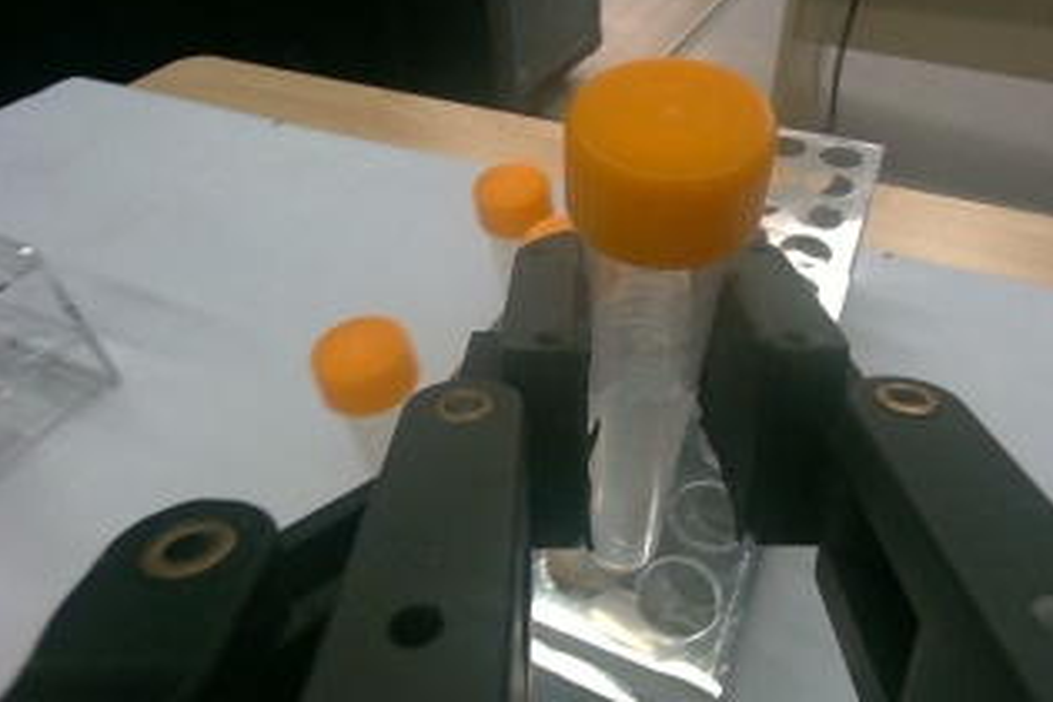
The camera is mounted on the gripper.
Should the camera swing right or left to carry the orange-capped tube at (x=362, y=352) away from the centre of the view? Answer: Right.
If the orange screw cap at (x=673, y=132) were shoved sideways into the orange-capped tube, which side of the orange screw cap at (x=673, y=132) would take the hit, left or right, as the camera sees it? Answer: Left.
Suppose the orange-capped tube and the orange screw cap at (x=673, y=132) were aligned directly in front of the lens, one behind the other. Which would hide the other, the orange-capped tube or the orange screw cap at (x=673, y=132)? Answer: The orange screw cap.
